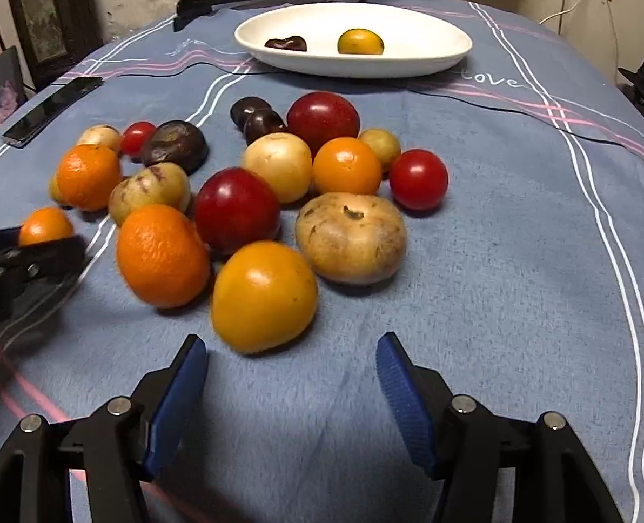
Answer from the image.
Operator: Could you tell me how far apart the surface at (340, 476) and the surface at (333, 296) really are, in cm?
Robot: ~7.3 centimeters
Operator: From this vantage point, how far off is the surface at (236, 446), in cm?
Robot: ~9.9 centimeters
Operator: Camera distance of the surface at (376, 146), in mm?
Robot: ~172 millimeters
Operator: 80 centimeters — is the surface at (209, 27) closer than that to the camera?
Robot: Yes
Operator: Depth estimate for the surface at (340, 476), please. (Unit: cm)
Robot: ~9.3 centimeters
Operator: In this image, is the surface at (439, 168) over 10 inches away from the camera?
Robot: No
